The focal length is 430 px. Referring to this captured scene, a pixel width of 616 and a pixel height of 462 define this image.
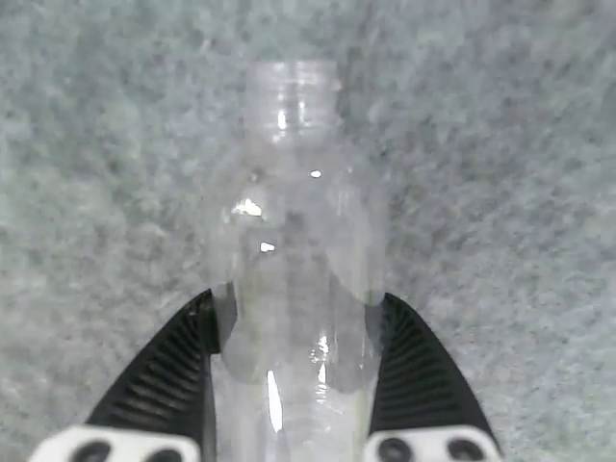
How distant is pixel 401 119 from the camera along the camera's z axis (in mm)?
112

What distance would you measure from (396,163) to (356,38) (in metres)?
0.03

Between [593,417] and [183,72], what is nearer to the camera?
[183,72]

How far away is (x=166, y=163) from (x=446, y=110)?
7.4cm

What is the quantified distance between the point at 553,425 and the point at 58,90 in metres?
0.19

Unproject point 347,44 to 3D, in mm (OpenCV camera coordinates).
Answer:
(8, -45, 105)

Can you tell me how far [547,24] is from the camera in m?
0.10

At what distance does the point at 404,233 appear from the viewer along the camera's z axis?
0.12 meters

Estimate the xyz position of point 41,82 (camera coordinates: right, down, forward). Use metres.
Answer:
(-0.069, -0.037, 0.108)

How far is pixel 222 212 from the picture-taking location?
0.11 meters

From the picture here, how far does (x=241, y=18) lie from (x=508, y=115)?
0.232 ft

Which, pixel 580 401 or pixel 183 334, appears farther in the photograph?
pixel 580 401

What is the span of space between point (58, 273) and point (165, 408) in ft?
0.22

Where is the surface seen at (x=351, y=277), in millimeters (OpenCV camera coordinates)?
(10, 13, 120)

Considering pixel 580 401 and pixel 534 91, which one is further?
pixel 580 401

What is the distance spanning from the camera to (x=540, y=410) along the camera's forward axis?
0.15m

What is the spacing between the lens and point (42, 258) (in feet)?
0.42

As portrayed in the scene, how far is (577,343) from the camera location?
5.50 inches

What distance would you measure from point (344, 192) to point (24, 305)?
104 mm

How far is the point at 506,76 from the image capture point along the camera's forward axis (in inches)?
4.25

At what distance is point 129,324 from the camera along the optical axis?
0.14 meters
